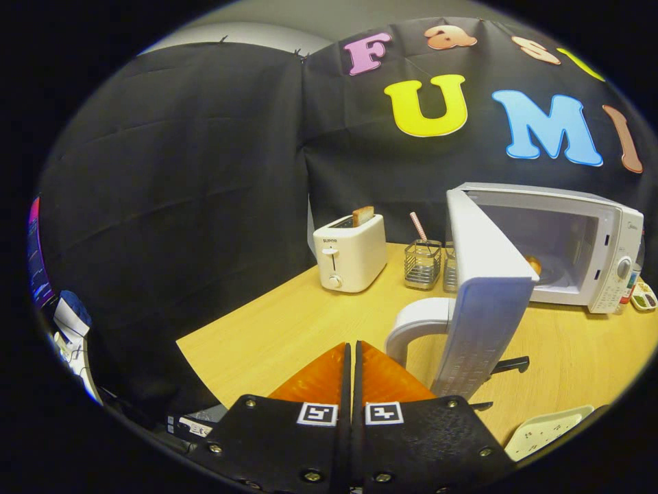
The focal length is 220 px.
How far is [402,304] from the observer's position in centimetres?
42.5

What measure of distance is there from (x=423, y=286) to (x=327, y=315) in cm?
22.2

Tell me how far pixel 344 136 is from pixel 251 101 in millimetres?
452

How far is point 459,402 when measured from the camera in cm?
5.5

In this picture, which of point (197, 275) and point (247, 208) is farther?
point (247, 208)

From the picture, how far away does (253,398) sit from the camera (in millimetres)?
68

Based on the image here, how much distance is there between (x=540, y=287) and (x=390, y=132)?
0.731 meters

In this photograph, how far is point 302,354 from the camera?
1.133 ft

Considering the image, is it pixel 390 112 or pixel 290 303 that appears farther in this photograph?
pixel 390 112

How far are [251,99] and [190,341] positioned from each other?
1.004 m

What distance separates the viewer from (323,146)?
0.897 metres

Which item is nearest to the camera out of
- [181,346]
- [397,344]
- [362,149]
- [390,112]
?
[397,344]

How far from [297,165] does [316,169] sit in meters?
0.087

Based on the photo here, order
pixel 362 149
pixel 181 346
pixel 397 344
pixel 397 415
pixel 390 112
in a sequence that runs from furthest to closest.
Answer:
pixel 362 149, pixel 390 112, pixel 181 346, pixel 397 344, pixel 397 415

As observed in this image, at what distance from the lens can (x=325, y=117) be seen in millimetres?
841

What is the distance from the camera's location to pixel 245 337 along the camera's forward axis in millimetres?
430

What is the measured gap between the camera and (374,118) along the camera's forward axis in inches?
28.13

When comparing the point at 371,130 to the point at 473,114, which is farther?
the point at 371,130

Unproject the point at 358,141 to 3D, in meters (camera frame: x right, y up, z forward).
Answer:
(0.104, 0.476, 0.789)

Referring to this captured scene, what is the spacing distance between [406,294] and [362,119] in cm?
75.7

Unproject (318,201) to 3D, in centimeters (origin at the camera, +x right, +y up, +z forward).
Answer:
(-5.2, 24.0, 101.2)

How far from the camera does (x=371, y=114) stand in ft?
2.346

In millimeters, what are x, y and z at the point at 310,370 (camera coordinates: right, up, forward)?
(-12, -76, 104)
